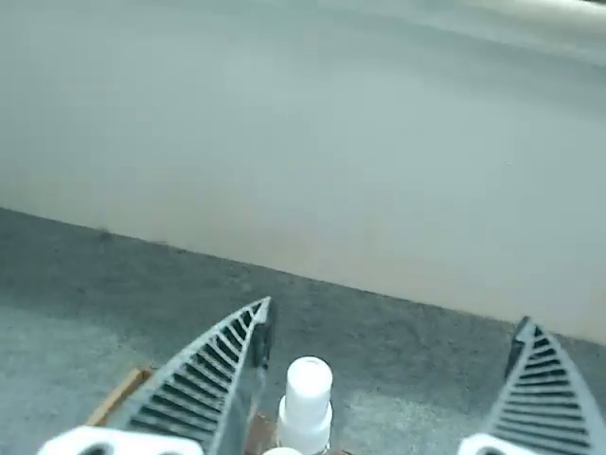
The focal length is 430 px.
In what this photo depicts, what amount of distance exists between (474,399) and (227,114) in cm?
29.6

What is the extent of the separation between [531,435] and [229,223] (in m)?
0.345

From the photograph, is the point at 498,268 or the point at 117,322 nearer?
the point at 117,322

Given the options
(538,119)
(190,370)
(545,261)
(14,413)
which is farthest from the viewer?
(545,261)

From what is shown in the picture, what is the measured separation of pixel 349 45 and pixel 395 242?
6.68 inches

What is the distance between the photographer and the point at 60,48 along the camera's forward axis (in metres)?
0.334

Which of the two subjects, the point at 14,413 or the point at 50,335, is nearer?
the point at 14,413

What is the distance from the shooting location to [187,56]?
12.69 inches

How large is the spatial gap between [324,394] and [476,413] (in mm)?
215

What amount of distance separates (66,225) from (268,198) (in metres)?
0.211

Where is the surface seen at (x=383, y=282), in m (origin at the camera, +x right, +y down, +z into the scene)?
(0.066, 0.051, 0.407)

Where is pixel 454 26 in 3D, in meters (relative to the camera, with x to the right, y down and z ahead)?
(0.089, -0.128, 0.271)

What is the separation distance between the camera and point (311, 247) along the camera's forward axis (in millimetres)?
399

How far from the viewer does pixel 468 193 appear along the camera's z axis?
34.7cm

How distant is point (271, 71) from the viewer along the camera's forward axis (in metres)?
0.319

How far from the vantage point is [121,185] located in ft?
1.296

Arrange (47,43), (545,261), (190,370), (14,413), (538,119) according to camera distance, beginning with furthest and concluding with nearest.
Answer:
(545,261), (47,43), (538,119), (14,413), (190,370)

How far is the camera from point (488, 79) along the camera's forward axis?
29.8cm

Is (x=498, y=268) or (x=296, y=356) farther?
(x=498, y=268)

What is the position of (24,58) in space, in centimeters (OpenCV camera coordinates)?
(-23.4, -13.7, 34.3)

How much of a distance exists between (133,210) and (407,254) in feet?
0.859

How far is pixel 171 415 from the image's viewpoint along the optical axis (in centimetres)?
8.1

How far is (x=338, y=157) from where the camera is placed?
348 mm
